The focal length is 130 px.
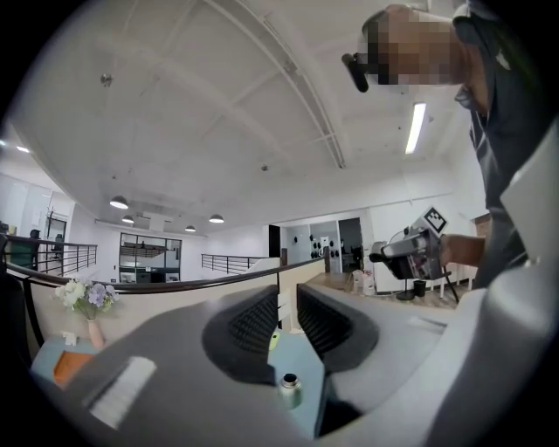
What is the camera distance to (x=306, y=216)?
382.8 cm

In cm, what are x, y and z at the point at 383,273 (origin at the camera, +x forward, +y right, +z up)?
(239.5, 239.2, -117.5)

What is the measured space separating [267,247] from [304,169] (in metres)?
3.095

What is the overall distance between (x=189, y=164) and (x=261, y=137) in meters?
2.421

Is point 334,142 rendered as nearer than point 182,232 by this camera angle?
Yes

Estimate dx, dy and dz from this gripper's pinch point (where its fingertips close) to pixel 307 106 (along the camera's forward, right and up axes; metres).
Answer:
(1.546, 0.459, 1.908)

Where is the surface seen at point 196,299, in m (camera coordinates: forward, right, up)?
(0.658, -0.499, -0.472)

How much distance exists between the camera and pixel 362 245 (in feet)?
13.328

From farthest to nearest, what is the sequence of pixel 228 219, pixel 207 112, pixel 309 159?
1. pixel 228 219
2. pixel 309 159
3. pixel 207 112

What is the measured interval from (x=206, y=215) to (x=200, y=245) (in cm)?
182.5

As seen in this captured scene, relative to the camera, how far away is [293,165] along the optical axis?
3.605 metres

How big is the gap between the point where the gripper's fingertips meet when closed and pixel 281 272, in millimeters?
1386

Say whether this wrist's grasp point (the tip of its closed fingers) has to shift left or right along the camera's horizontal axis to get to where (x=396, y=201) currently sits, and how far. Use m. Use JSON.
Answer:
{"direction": "right", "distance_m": 2.711}

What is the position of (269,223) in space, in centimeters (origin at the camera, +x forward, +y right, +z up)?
(474.0, -33.2, -6.4)

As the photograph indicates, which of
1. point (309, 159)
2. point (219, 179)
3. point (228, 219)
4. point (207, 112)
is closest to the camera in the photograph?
point (207, 112)

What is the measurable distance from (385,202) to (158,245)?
9529 mm

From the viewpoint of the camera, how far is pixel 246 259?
518.3cm

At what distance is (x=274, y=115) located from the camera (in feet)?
6.990

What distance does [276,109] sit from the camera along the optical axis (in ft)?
6.544

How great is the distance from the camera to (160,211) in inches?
205.39

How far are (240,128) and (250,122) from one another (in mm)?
339

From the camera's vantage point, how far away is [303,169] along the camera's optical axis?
3935mm

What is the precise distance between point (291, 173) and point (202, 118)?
2.949m

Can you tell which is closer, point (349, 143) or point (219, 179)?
point (349, 143)

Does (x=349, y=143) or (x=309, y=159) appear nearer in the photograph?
(x=349, y=143)

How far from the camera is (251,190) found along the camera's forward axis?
514.6 cm

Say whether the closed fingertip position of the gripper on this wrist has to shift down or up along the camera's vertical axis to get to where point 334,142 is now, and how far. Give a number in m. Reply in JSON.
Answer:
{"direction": "up", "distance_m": 1.755}
